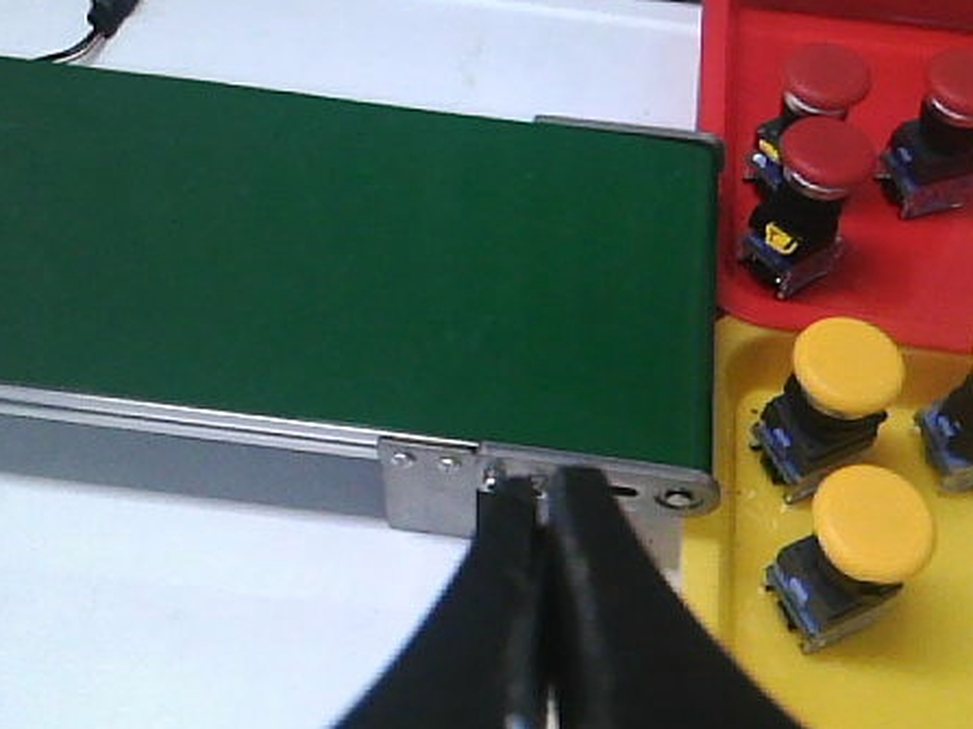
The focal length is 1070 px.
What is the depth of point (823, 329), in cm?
37.7
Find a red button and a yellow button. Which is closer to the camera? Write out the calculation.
Red button: pixel (826, 77), depth ≈ 45.4 cm
Yellow button: pixel (876, 527), depth ≈ 33.2 cm
Comparison: 33.2 < 45.4
Answer: yellow button
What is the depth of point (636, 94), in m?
0.555
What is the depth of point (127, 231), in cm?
39.6
